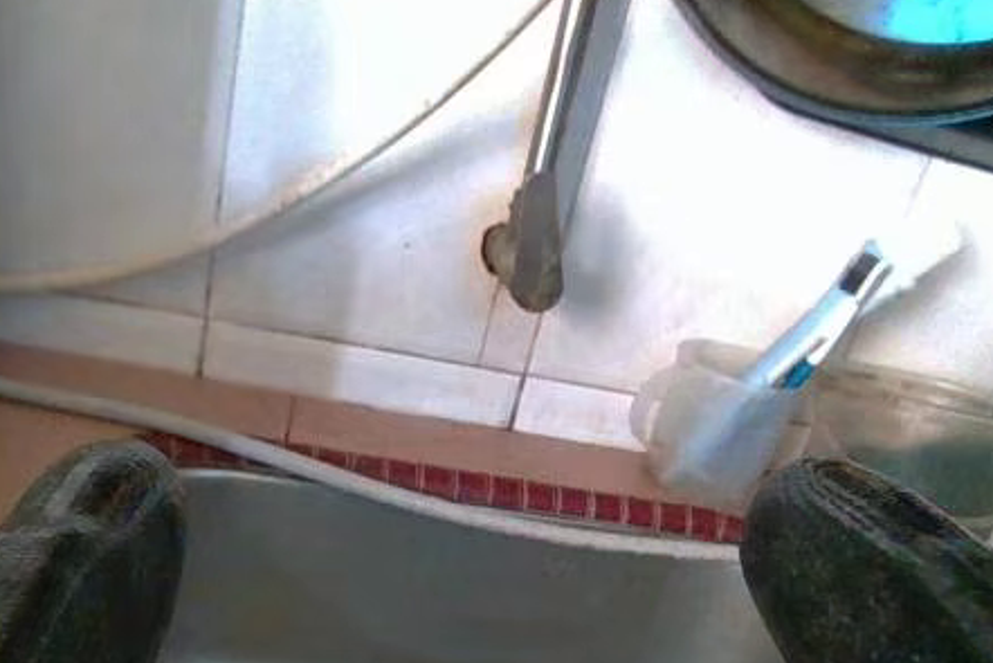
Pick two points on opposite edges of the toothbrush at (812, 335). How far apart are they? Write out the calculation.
Real size ≈ 8.8 cm
Endpoints: (766, 385), (887, 258)
Size in pixels = √((887 - 766)² + (385 - 258)²) = 175 px
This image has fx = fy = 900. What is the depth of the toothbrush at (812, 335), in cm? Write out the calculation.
Distance = focal length · real size / size in pixels = 900 · 8.8 / 175 = 45.3 cm
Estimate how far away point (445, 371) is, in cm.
53.9
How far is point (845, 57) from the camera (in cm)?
41.9
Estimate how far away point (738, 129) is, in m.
0.487
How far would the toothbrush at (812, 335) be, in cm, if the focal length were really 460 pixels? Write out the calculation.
Distance = focal length · real size / size in pixels = 460 · 8.8 / 175 = 23.1 cm
